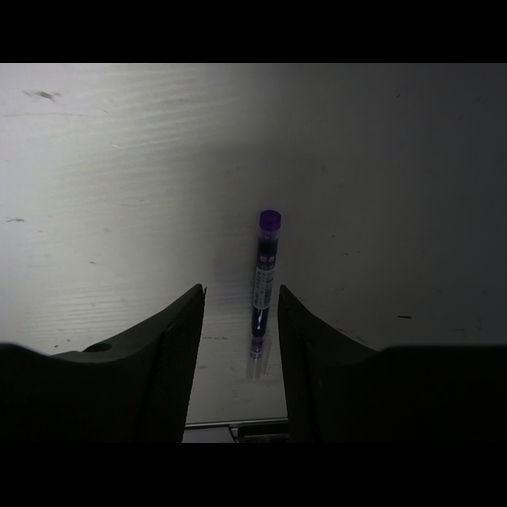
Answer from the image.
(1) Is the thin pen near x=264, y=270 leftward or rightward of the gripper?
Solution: Right.
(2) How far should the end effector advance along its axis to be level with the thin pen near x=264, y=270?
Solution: ~11 mm.
